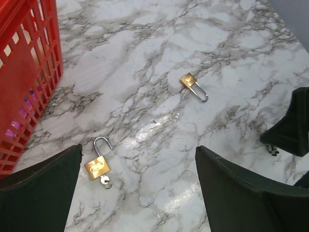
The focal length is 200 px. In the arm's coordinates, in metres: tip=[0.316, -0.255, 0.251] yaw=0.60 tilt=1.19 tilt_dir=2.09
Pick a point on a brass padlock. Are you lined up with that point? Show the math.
Brass padlock: at (97, 166)
Going straight down, the gripper lands at: (117, 174)
Offset right in the image ≈ -0.036 m
Offset up in the image ≈ 0.011 m
Image right, in the arm's axes = (cos(yaw), sin(yaw)) = (cos(0.60), sin(0.60)) = (0.825, 0.565)
Image up, in the arm's axes = (-sin(yaw), cos(yaw)) = (-0.565, 0.825)
Move = offset right · image right + offset up · image up = -0.036 · (0.825, 0.565) + 0.011 · (-0.565, 0.825) = (-0.036, -0.011) m
Goal = tip + move = (0.316, -0.255) + (-0.036, -0.011) = (0.280, -0.266) m
Length of the move = √((-0.036)² + (-0.011)²) = 0.038 m
Lined up (within 0.02 m)? 0.038 ≥ 0.02, so no
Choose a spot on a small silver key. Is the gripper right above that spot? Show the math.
Small silver key: at (104, 180)
Going straight down, the gripper lands at: (117, 174)
Offset right in the image ≈ -0.022 m
Offset up in the image ≈ -0.012 m
Image right, in the arm's axes = (cos(yaw), sin(yaw)) = (cos(0.60), sin(0.60)) = (0.825, 0.565)
Image up, in the arm's axes = (-sin(yaw), cos(yaw)) = (-0.565, 0.825)
Move = offset right · image right + offset up · image up = -0.022 · (0.825, 0.565) + (-0.012) · (-0.565, 0.825) = (-0.011, -0.022) m
Goal = tip + move = (0.316, -0.255) + (-0.011, -0.022) = (0.305, -0.277) m
Length of the move = √((-0.011)² + (-0.022)²) = 0.025 m
Lined up (within 0.02 m)? 0.025 ≥ 0.02, so no
